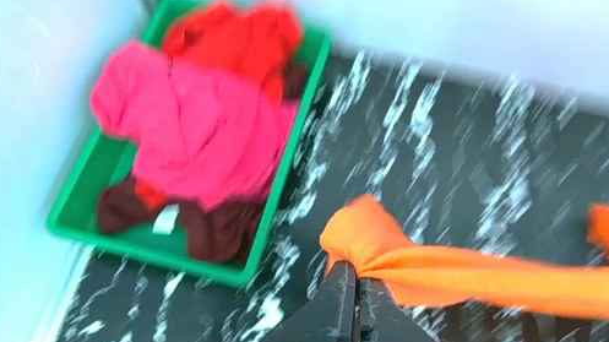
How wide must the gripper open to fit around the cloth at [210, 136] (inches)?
6.3 inches

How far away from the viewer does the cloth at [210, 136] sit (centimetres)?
55.1 centimetres

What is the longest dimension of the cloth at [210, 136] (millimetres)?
234 millimetres

